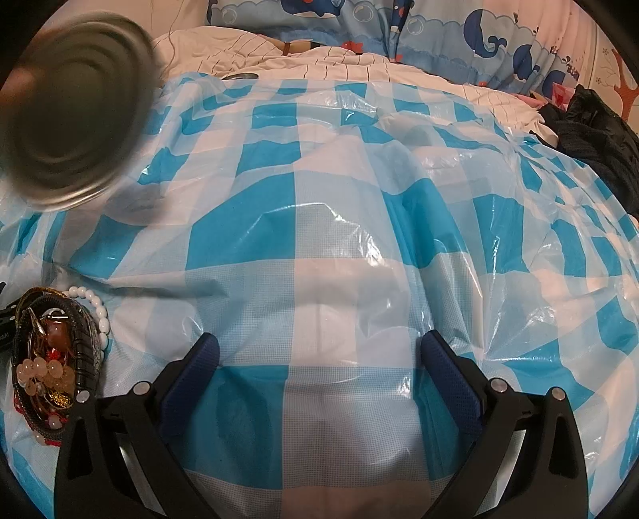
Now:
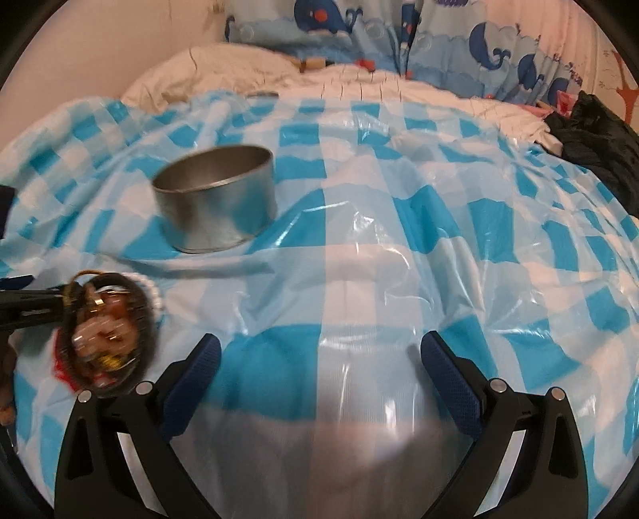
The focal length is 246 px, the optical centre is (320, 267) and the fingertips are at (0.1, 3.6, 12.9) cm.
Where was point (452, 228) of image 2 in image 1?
[452, 234]
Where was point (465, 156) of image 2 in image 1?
[465, 142]
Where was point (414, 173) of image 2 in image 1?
[407, 160]
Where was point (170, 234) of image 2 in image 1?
[120, 239]
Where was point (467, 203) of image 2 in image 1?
[471, 199]
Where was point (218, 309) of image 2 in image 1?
[167, 337]
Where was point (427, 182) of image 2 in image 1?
[423, 173]
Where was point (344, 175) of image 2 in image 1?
[323, 160]
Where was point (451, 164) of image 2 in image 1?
[451, 150]
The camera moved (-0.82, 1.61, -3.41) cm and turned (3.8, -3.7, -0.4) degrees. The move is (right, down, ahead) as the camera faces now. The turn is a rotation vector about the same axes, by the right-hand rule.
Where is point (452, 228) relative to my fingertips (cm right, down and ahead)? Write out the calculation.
Match in image 1: (452, 234)
Lens distortion: noticeable, but triangulation still works here
With the camera's turn undone = (452, 234) rotated by (-3.8, 3.7, 0.4) degrees = (472, 251)
Disparity in y = 251 − 228 = 23 px
Pixels from centre = 251 − 267 = -16 px
Depth = (focal length × move down − pixels from centre × move ahead) / disparity = (246 × 1.61 − (-16) × (-3.41)) / 23 = (396.06 − 54.56) / 23 = 341.5 / 23 = 14.8 cm
Right of the camera ≈ 8.9 cm
Down from the camera ≈ -2.7 cm
Offset = (right, down, depth) − fingertips = (8.9, -2.7, 14.8) − (0.1, 3.6, 12.9) = (8.8, -6.3, 1.9) cm
If I closed now, would that point be between the fingertips? no
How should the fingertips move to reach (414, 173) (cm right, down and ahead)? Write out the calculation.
Match in image 1: (407, 160)
Lens distortion: too large to triangulate
Depth by eye ≈ 19.0 cm
Right of the camera ≈ 8.1 cm
Down from the camera ≈ -8.1 cm
Offset = (right, down, depth) − fingertips = (8.1, -8.1, 19.0) − (0.1, 3.6, 12.9) = (8.0, -11.7, 6.1) cm
If I closed now, would that point be between the fingertips? no
